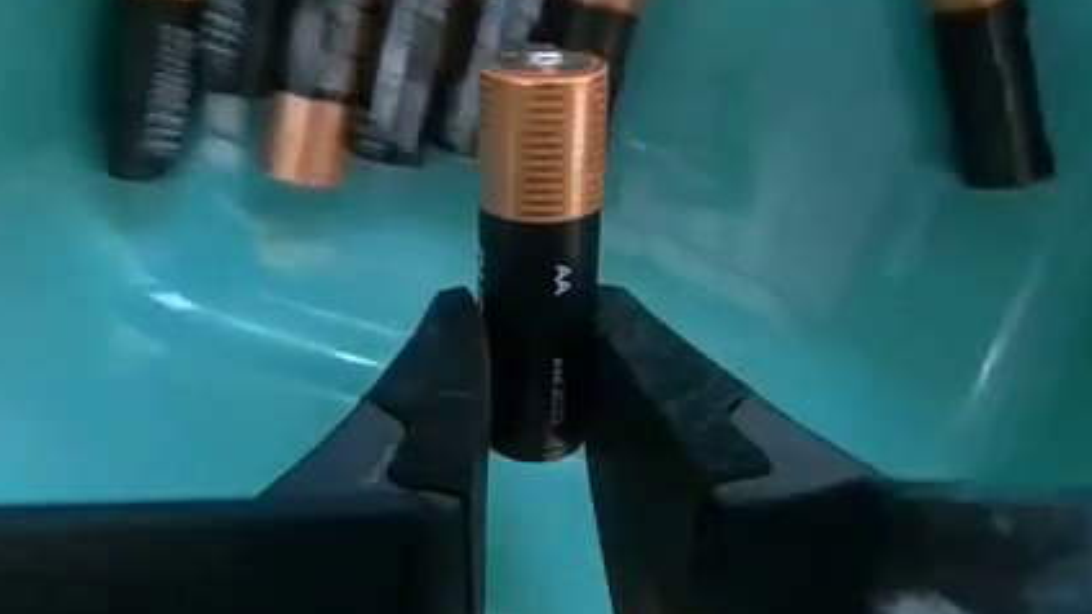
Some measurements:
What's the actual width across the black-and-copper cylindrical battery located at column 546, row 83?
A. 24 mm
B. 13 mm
B.
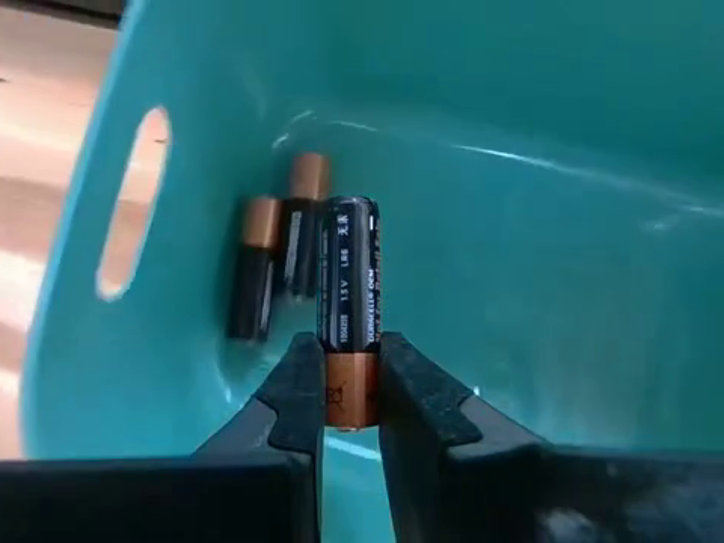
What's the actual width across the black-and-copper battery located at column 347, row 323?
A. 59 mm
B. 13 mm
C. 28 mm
B.
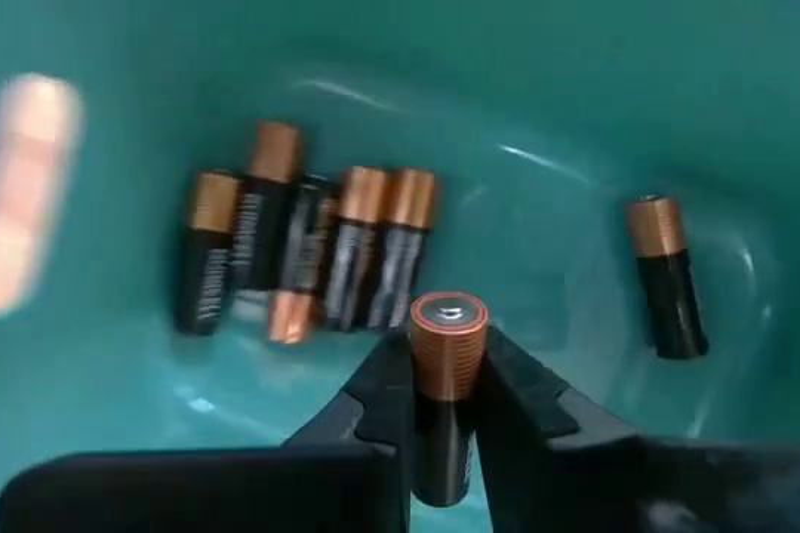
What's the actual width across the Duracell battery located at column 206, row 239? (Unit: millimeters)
13 mm
